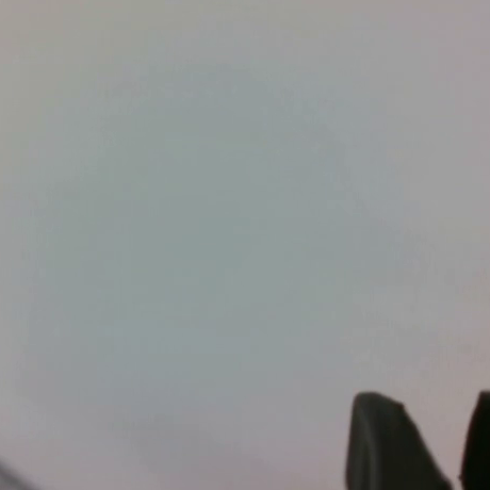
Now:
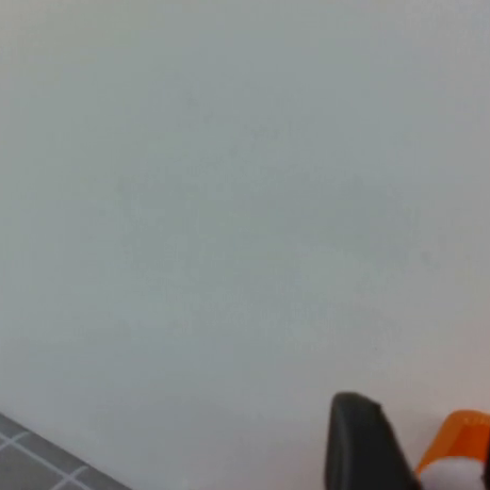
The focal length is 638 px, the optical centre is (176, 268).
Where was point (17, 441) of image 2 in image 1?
out of view
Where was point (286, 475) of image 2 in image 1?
out of view
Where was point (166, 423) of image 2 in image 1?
out of view
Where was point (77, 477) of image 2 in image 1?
out of view
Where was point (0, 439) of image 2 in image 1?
out of view
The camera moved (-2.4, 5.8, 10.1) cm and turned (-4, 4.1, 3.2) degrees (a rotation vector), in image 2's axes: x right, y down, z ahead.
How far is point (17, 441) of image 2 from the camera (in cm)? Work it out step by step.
Match in image 1: out of view, so can't triangulate
Estimated depth ≈ 43.0 cm
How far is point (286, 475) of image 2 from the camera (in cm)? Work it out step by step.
Match in image 1: out of view, so can't triangulate
Estimated depth ≈ 30.7 cm
